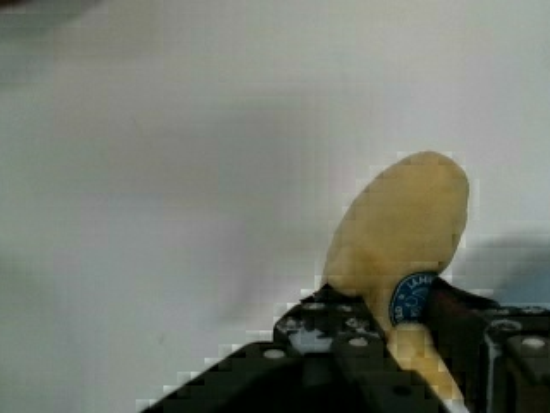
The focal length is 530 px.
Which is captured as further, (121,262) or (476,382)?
(121,262)

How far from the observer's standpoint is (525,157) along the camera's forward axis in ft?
0.85

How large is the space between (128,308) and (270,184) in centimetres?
9.4

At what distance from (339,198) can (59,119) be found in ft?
0.49

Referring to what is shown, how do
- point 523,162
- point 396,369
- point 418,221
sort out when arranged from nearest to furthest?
1. point 396,369
2. point 418,221
3. point 523,162

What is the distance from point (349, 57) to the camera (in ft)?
0.88

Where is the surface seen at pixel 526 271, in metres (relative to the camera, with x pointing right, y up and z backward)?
(0.124, -0.032, -0.259)

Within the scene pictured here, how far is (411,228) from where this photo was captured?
16.1 centimetres

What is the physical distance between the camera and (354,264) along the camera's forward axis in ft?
0.53

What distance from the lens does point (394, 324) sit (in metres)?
0.15

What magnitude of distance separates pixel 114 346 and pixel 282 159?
124 mm

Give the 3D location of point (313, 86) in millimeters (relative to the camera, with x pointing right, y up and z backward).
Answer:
(20, 61, -267)

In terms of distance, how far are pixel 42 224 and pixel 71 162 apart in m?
0.03

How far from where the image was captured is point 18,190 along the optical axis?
0.27m

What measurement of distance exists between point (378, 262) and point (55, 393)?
19.0 cm

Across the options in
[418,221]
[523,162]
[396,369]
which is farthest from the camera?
[523,162]

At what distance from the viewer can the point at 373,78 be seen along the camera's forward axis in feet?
0.88

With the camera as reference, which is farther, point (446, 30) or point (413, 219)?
point (446, 30)

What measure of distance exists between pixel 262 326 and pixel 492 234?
0.400 feet

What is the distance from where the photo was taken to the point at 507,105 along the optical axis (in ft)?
0.86

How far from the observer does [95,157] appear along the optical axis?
0.892 feet

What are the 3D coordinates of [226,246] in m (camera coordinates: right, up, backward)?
(-0.024, -0.020, -0.265)

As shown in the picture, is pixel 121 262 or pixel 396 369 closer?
pixel 396 369
